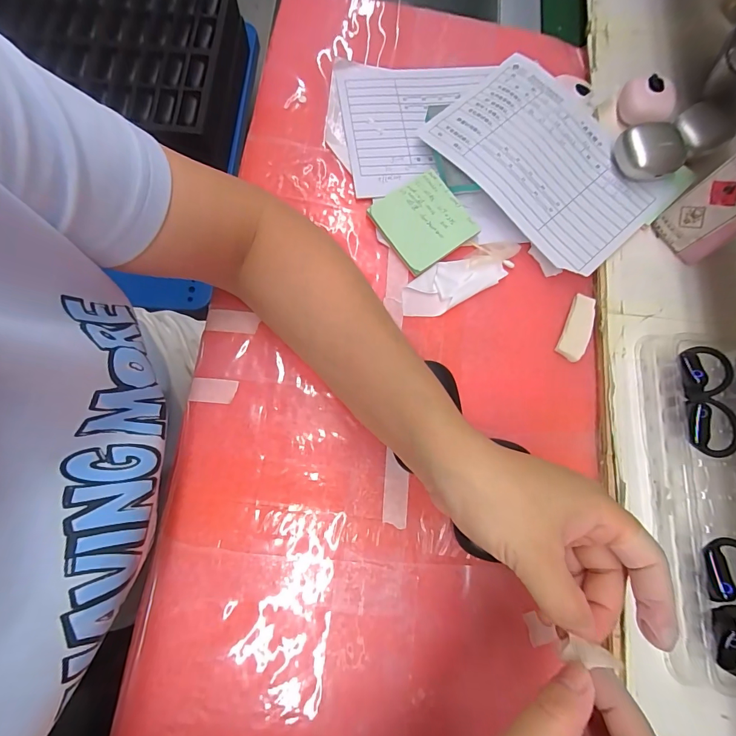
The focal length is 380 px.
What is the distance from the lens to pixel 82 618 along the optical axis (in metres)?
0.18

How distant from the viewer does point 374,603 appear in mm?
291

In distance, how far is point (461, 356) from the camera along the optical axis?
33.9cm

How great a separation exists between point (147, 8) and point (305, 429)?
117.6 centimetres

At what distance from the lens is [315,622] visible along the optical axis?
284 millimetres

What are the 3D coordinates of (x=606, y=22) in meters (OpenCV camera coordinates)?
(0.262, -0.380, 0.422)

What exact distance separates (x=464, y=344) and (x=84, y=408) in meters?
0.28

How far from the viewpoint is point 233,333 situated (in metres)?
0.32

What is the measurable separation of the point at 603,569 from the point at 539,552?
59 mm

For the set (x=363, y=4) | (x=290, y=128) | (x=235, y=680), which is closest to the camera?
(x=235, y=680)

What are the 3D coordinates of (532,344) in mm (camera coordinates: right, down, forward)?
(148, -21, 344)

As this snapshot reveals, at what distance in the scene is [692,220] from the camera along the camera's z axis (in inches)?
12.88

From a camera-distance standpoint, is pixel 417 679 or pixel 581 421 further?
pixel 581 421

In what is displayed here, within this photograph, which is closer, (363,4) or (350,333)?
(350,333)

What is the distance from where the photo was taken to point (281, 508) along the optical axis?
0.979 ft

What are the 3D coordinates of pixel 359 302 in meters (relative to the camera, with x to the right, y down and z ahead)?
(-0.005, -0.043, 0.255)

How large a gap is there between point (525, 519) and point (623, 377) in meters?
0.21

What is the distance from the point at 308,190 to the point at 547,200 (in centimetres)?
22.2

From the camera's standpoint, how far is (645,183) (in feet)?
1.20

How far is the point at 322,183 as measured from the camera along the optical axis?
364 millimetres

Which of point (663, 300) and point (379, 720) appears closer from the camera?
point (379, 720)

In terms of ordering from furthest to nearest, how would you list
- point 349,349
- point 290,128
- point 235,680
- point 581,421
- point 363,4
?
point 363,4, point 290,128, point 581,421, point 235,680, point 349,349

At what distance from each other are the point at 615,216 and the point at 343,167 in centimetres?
26.0
